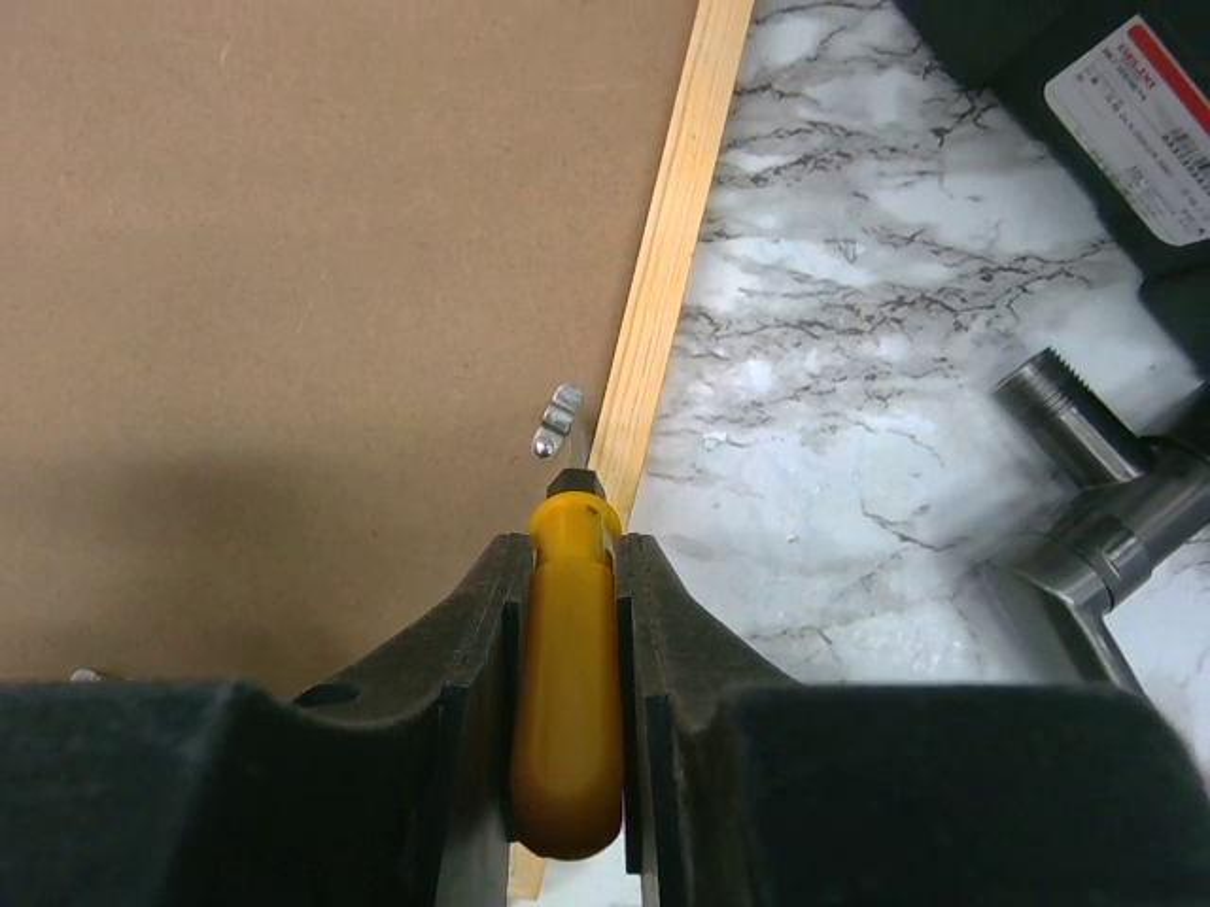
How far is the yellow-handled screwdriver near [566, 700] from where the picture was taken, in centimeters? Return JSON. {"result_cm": 10.1}
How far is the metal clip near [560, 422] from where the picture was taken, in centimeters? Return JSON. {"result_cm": 21.1}
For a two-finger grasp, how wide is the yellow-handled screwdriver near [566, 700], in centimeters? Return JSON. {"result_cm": 1.4}
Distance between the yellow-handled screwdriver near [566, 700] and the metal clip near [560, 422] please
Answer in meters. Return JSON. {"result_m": 0.118}
